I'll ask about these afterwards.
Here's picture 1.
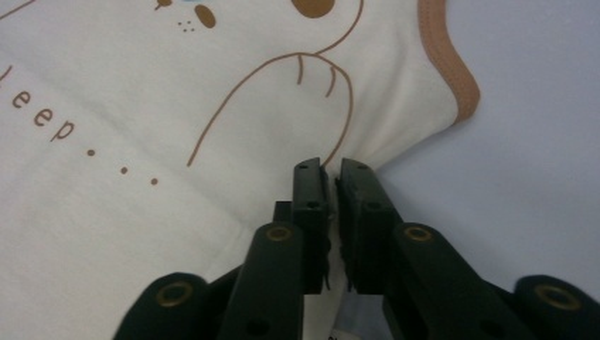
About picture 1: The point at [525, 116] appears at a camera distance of 120 millimetres.
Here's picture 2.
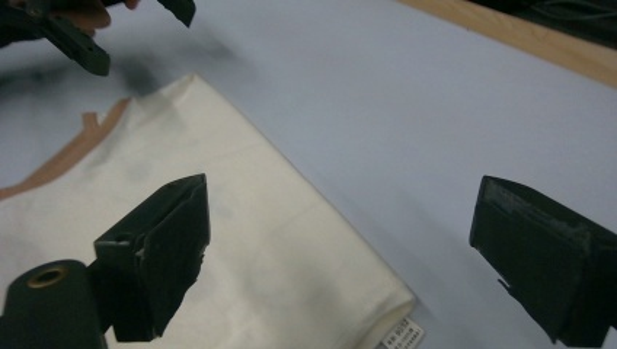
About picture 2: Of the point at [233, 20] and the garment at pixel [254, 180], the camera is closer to the garment at pixel [254, 180].
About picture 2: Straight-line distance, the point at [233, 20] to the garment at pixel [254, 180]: 268 millimetres.
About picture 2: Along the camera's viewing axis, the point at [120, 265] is 60 millimetres out.
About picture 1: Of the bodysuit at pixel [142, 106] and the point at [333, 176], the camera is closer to the point at [333, 176].
